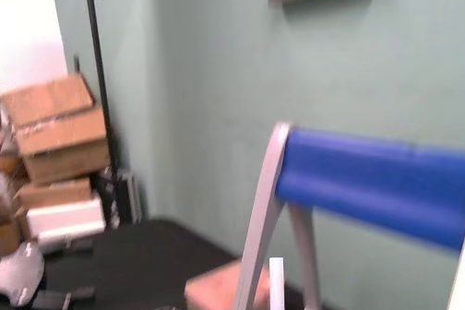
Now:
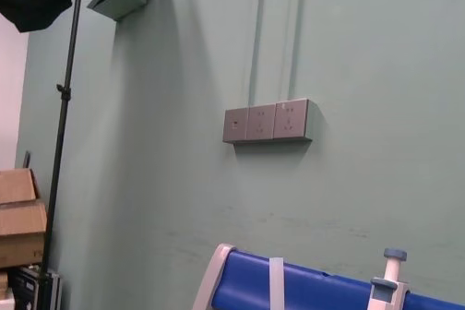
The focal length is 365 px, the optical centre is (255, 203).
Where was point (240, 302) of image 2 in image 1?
[306, 190]
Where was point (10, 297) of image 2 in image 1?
[96, 199]
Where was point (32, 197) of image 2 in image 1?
[89, 102]
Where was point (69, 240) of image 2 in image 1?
[133, 140]
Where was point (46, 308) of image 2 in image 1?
[126, 206]
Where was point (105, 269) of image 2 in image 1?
[171, 165]
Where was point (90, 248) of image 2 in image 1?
[154, 146]
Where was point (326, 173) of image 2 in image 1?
[399, 21]
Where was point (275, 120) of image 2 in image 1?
out of view
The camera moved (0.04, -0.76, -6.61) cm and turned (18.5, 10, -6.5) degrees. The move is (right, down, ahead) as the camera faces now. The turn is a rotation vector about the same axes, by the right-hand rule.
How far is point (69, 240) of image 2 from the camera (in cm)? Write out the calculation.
In image 1: (133, 140)
Lens distortion: small
Corrected for the turn = (133, 140) rotated by (-18.5, -10, 6.5) degrees = (60, 240)
Parallax in x = 60 − 69 = -9 px, too small to triangulate
Estimated depth ≈ 168.8 cm
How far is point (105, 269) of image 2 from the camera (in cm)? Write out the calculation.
In image 1: (171, 165)
Lens distortion: small
Corrected for the turn = (171, 165) rotated by (-18.5, -10, 6.5) degrees = (96, 272)
Parallax in x = 96 − 105 = -9 px, too small to triangulate
Estimated depth ≈ 143.0 cm
